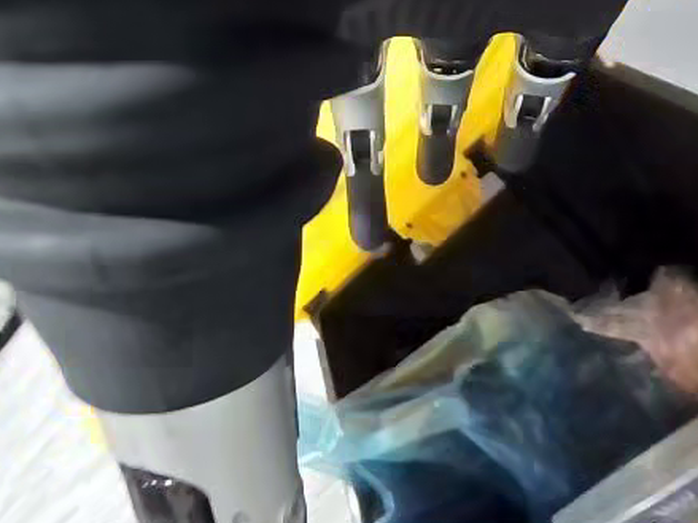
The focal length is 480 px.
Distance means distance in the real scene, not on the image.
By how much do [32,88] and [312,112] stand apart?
0.094ft

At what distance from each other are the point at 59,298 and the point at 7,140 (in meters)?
0.017

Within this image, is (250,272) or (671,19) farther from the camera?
(671,19)

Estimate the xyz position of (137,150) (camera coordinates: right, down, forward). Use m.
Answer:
(-0.020, -0.011, 0.048)

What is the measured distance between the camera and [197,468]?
6.5 centimetres

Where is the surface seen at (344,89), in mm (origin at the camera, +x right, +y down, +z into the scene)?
(-1, -24, 65)

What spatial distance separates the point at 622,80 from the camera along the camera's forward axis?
0.289 m

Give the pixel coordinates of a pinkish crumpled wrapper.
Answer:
(666,320)

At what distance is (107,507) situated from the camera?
1407mm

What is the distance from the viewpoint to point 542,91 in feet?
0.451

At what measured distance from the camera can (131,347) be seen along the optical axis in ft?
0.185

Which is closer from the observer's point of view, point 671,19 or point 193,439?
point 193,439

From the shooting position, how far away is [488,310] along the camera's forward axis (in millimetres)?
320

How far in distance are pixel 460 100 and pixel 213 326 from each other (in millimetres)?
137

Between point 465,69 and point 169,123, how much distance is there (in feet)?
0.399

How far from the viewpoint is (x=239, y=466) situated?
6.7 centimetres

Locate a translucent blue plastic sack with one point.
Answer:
(523, 407)

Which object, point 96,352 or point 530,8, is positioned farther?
point 530,8

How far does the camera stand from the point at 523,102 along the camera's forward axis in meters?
0.145
